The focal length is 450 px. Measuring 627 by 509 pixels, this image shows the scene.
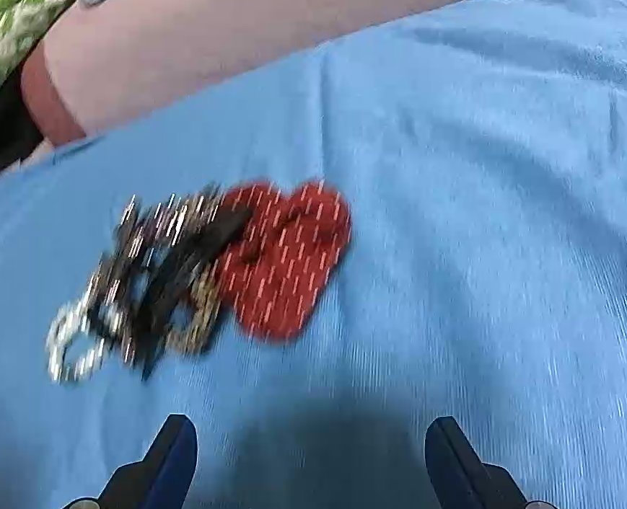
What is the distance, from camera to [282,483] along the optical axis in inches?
5.95

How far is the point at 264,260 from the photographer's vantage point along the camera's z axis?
7.80 inches

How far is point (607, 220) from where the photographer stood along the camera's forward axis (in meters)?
0.16

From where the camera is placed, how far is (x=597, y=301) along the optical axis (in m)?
0.15

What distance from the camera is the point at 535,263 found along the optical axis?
169mm

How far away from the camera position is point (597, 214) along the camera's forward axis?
168 mm

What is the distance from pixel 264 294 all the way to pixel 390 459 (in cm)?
8.9

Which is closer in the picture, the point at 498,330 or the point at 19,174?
the point at 498,330

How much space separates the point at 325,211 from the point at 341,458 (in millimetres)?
102

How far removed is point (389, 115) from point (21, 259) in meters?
0.36

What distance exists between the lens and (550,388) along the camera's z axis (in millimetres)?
136

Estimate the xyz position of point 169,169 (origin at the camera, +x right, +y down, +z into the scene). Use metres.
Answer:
(-0.118, -0.072, 0.347)

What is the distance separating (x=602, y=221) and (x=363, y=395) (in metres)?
0.13

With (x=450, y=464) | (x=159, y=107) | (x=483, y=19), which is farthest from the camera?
(x=159, y=107)

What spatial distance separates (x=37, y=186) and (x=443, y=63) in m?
0.49

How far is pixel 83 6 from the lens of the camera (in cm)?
43.7

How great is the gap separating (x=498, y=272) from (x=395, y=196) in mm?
73

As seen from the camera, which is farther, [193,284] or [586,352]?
[193,284]

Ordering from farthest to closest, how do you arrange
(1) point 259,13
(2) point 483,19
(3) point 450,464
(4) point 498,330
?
(1) point 259,13
(2) point 483,19
(4) point 498,330
(3) point 450,464

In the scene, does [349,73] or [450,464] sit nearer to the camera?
[450,464]

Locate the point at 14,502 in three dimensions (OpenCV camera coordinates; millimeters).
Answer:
(-177, 139, 185)

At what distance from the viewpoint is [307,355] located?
0.609 feet

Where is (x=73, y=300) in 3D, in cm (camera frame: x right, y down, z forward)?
(-17.3, 2.9, 28.4)
